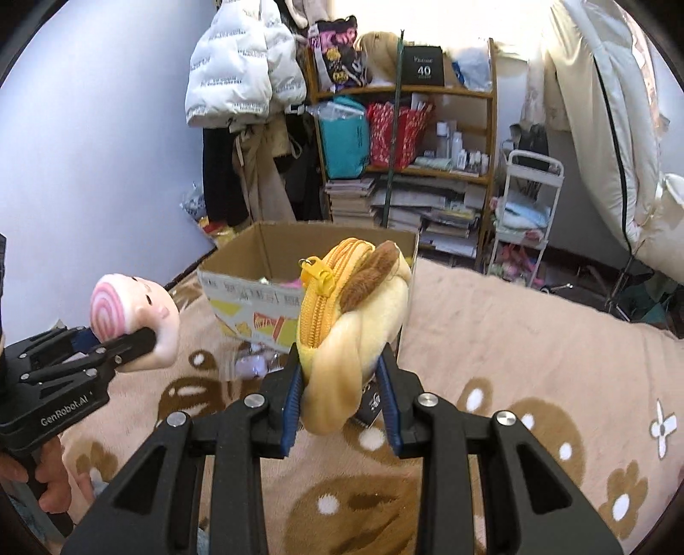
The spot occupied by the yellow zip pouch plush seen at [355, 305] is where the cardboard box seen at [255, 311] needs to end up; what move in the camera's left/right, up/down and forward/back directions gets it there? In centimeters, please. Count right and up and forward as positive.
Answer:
(+10.0, +2.2, -17.8)
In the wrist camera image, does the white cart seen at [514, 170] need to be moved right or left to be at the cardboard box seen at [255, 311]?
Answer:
left
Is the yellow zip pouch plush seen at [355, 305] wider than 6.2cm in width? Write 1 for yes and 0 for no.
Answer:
0
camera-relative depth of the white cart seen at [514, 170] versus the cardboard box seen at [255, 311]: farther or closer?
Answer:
farther
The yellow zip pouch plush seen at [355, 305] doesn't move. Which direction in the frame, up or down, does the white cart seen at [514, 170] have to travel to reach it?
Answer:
down
